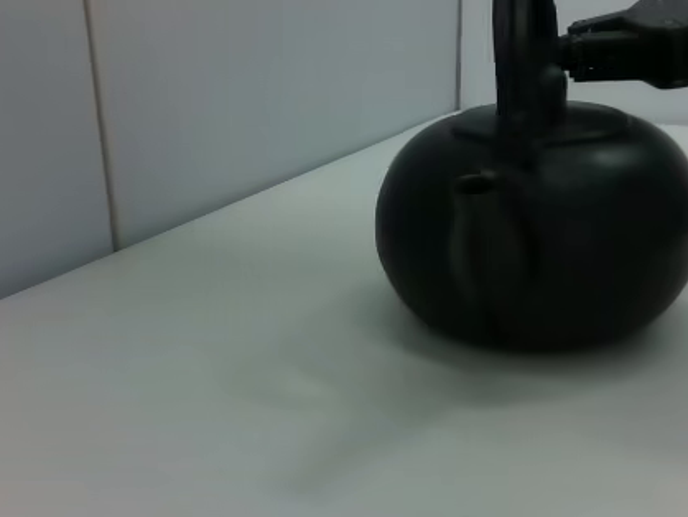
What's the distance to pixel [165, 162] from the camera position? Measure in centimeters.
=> 58 cm
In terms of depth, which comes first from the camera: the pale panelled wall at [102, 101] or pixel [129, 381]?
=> Pixel [129, 381]
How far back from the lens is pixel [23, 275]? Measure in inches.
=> 20 in
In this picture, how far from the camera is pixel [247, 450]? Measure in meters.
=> 0.35 m
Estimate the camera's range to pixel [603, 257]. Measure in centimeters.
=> 38 cm
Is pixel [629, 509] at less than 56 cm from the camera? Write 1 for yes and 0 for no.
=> 1
